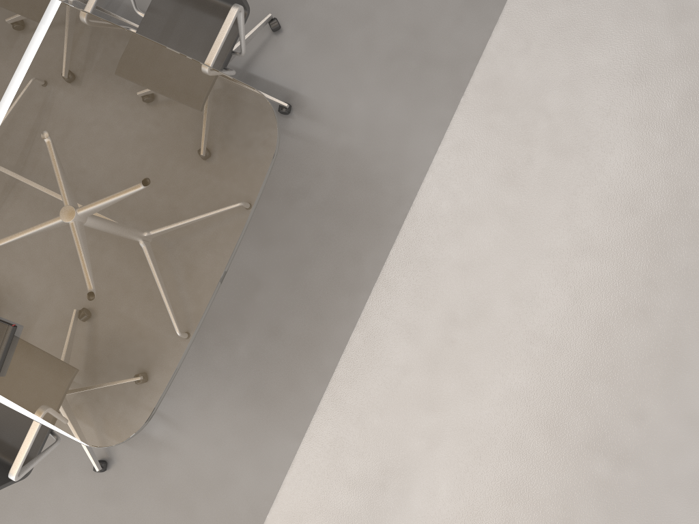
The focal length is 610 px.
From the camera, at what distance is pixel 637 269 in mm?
2485

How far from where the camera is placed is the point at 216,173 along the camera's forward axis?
2.03 metres

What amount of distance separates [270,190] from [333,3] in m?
0.92

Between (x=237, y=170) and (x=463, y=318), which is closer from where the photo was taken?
(x=237, y=170)

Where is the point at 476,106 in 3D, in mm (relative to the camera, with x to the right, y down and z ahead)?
(559, -685, 2660)

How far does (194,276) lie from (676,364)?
1.90 metres

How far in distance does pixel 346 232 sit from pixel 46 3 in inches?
56.7

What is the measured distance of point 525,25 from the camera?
105 inches

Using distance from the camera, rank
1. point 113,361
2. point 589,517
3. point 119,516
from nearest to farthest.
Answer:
point 113,361
point 589,517
point 119,516

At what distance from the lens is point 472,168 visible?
2.63 m

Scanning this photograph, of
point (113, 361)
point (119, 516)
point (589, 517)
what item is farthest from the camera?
point (119, 516)

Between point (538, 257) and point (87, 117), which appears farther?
point (538, 257)

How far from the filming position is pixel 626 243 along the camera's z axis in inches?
98.5

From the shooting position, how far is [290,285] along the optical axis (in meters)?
2.69

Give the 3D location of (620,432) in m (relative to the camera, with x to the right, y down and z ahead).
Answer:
(1.09, 0.69, 2.43)

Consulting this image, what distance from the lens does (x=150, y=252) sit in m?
2.04

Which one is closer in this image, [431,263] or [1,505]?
[431,263]

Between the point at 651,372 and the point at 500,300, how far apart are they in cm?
65

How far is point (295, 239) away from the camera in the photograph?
271 centimetres

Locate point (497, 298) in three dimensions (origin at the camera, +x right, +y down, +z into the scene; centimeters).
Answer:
(63, 15, 256)

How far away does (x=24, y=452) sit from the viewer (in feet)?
6.91

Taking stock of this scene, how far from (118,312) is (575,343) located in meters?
1.77

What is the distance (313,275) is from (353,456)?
0.80 metres
